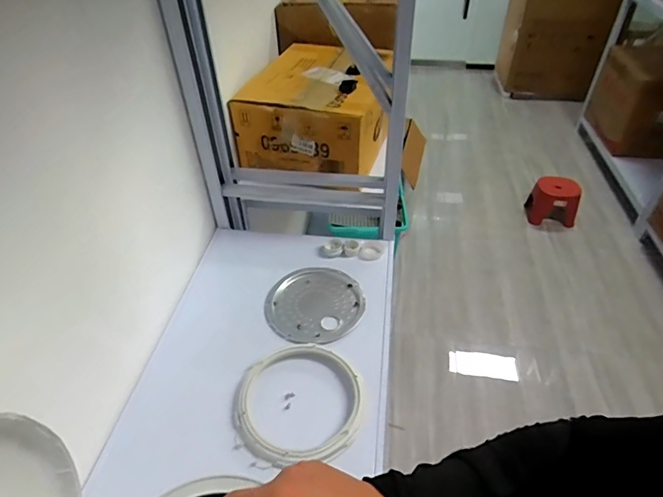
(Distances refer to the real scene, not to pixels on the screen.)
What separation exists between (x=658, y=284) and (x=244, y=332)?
239.5 cm

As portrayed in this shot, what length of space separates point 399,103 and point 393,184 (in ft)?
0.549

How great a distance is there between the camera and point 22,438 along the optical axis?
0.353 meters

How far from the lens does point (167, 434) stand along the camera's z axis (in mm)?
758

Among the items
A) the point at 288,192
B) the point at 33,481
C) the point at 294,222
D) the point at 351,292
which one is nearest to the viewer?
the point at 33,481

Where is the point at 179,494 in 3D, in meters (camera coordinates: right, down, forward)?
(-0.150, 0.241, 0.430)

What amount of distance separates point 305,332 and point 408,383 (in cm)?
106.2

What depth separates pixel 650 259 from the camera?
2327mm

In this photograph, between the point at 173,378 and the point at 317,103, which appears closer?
the point at 173,378

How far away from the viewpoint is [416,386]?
5.574 feet

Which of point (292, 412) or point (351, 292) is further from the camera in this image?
point (351, 292)

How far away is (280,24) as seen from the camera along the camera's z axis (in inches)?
59.72

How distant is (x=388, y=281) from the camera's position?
879 millimetres

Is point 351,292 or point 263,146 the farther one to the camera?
point 263,146

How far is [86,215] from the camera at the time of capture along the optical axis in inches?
29.43

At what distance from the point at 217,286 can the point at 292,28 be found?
1.049m

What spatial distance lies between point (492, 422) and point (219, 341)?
48.06 inches

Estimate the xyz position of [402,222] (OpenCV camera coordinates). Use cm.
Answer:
(32.9, -11.8, 201.4)

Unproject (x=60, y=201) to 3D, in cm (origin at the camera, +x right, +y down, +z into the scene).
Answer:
(-44.9, -7.8, 72.6)

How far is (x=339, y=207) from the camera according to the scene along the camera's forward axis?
1020 millimetres

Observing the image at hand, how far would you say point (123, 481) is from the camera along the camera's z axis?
0.704 meters

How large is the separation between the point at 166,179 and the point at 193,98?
0.533 ft

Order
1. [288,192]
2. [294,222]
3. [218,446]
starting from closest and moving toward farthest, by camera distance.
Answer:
[218,446] < [288,192] < [294,222]
